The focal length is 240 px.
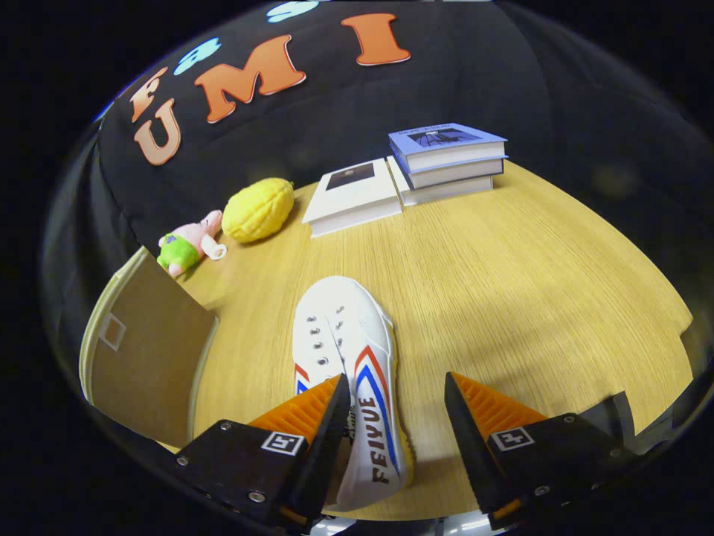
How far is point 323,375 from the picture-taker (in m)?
0.160

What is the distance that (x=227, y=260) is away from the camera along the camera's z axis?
48.6 cm

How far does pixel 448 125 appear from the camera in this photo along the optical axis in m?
0.448

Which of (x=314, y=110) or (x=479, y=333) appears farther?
(x=314, y=110)

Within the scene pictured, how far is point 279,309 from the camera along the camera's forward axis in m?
0.298

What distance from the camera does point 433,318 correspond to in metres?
0.211

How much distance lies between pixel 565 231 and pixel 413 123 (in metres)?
0.606

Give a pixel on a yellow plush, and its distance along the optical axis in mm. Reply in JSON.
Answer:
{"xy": [258, 210], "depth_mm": 429}

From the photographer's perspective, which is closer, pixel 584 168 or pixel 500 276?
pixel 500 276

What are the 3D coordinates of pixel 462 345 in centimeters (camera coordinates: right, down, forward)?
(8.5, 7.4, 17.8)

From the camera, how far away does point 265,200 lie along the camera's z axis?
434 millimetres

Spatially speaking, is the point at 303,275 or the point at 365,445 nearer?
the point at 365,445

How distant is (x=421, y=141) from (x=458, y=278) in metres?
0.292

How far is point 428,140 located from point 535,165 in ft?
1.875

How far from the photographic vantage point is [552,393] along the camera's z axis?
4.36 inches

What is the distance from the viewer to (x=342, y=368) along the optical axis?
0.522 feet

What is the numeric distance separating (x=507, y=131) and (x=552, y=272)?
69.4 centimetres

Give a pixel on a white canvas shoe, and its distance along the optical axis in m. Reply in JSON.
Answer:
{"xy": [347, 350], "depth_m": 0.168}

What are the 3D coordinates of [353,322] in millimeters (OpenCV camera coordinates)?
(-3, 48, 185)

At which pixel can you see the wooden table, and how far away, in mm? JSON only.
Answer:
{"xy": [507, 298], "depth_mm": 195}

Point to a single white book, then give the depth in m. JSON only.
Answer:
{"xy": [355, 195], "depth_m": 0.409}
